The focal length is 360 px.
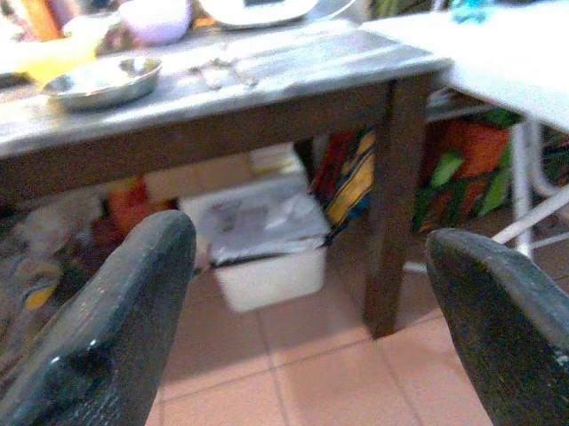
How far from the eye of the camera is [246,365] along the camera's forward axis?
0.927 m

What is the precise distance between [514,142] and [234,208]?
687mm

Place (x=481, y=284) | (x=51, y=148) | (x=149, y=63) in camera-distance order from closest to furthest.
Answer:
(x=481, y=284)
(x=51, y=148)
(x=149, y=63)

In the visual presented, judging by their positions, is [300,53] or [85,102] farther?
[300,53]

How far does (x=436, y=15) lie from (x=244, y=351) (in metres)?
0.905

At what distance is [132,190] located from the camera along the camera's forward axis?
1024 millimetres

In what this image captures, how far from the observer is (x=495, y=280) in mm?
71

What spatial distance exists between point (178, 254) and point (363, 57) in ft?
1.706

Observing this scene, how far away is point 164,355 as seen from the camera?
8.1 centimetres

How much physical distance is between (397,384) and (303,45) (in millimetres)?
769

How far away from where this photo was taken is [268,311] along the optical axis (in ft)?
3.444

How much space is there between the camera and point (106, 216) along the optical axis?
1.083 meters

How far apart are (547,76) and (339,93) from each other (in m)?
0.243

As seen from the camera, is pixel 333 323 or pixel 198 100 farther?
pixel 333 323

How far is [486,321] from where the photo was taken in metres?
0.074

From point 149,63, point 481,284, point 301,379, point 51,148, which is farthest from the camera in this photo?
point 301,379

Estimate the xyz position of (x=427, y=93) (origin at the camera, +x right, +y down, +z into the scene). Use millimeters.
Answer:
(210, -180, 546)

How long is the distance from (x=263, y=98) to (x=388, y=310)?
647mm

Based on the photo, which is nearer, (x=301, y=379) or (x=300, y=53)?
(x=300, y=53)

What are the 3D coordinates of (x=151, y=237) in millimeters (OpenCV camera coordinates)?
(-30, 6, 80)

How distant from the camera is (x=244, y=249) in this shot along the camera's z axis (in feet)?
2.928

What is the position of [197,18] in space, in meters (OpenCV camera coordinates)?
(-0.210, -0.453, 0.839)

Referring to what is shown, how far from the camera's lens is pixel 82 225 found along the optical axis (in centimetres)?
108.3
